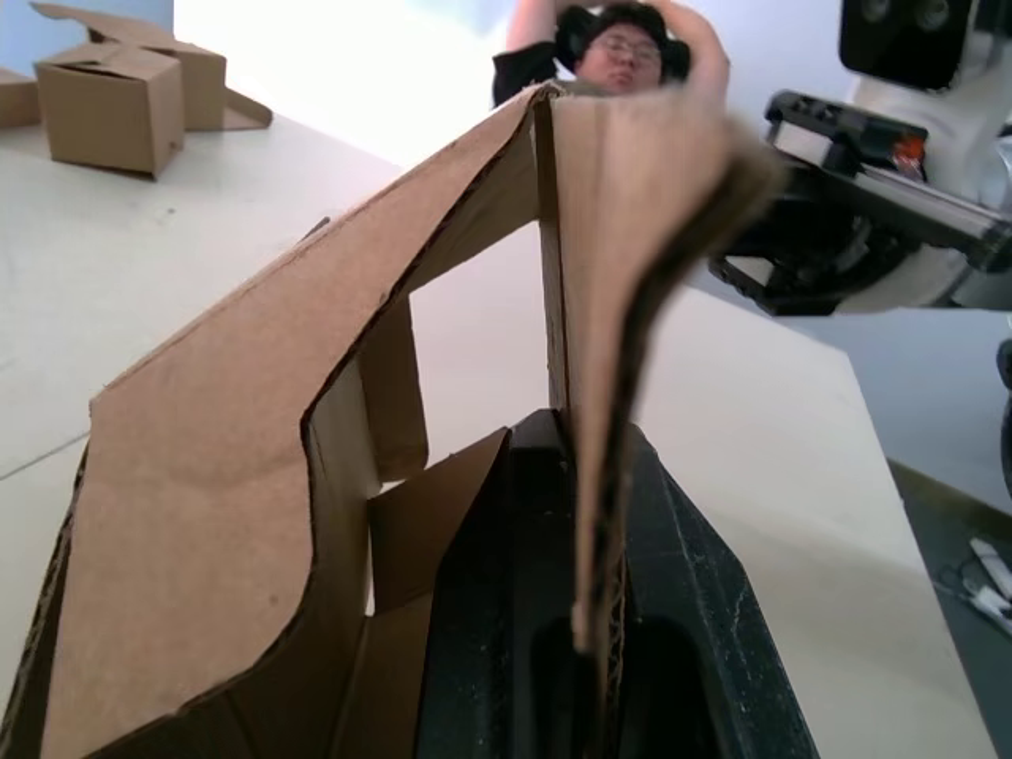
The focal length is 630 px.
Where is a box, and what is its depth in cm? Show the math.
Position in the image: (111, 95)
Endpoints: (43, 109), (181, 109)
Span in the image = 181 − 43 = 138 px
Physical span ≈ 9.5 cm
Distance from the camera = focal length × physical span ÷ span in the image = 630 × 9.5 ÷ 138 = 43.4 cm
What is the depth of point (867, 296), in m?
0.20
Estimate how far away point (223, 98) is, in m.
0.56
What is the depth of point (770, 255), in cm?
19.3
